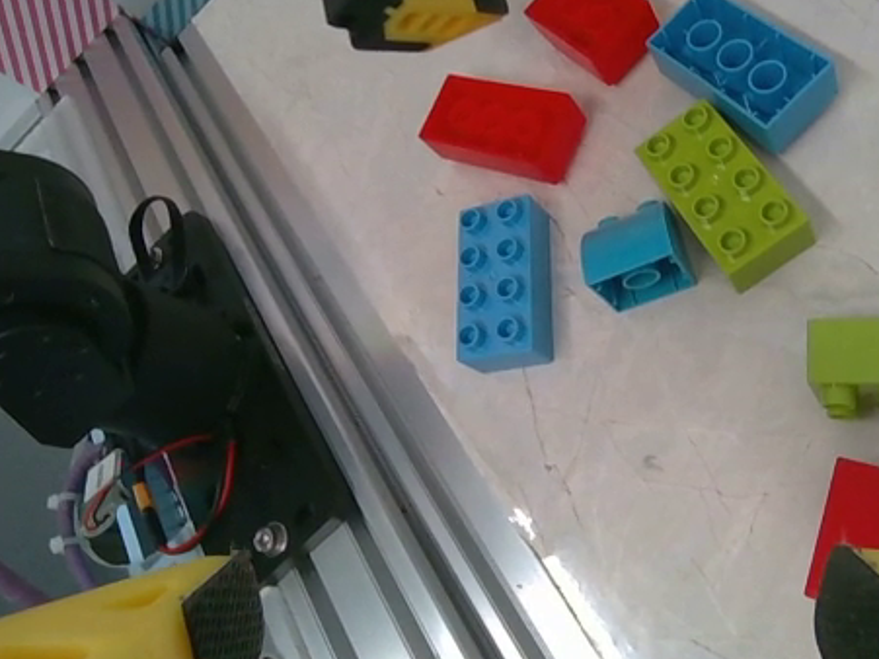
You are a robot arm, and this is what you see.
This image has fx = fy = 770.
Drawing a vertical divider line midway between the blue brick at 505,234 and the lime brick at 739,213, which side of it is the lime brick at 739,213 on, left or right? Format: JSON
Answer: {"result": "right"}
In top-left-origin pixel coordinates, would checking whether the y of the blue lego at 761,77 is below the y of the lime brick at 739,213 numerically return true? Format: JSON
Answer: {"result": "yes"}
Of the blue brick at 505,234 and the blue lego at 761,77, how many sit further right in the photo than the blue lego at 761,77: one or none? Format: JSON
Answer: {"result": "none"}
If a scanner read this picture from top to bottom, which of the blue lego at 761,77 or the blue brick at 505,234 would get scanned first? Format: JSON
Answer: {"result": "the blue lego"}
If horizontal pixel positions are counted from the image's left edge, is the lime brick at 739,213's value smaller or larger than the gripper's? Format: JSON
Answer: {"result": "larger"}
